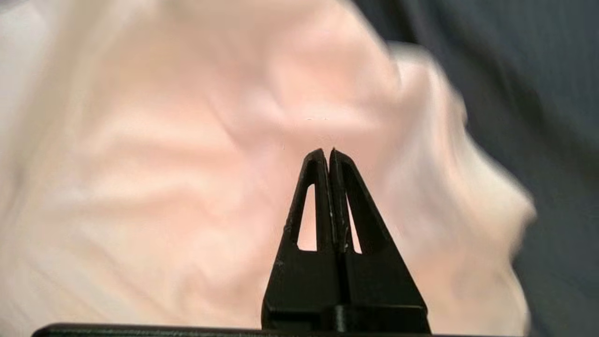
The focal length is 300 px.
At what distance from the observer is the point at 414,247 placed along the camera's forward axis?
0.197 m

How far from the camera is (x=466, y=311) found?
19.7 centimetres

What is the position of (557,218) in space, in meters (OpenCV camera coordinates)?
(0.151, 0.029, 0.176)

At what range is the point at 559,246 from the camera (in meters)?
0.180

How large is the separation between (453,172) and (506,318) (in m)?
0.103

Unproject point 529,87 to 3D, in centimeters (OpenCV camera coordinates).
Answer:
(12.2, -4.4, 16.0)

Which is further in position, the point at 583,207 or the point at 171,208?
the point at 171,208

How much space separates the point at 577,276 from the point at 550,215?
44mm

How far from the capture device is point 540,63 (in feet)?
0.510

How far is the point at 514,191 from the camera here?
0.179 metres

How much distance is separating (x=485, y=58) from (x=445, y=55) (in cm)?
2.0

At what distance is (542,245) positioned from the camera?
0.601ft

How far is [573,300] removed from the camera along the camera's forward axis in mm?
187

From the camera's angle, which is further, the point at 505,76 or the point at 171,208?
the point at 171,208

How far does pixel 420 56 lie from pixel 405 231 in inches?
4.27

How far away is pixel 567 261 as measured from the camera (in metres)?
0.181

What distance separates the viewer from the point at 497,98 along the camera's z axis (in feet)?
0.546

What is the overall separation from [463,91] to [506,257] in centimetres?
10.8

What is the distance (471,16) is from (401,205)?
114mm

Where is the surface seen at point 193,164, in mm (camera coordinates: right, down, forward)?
(-78, -4, 220)
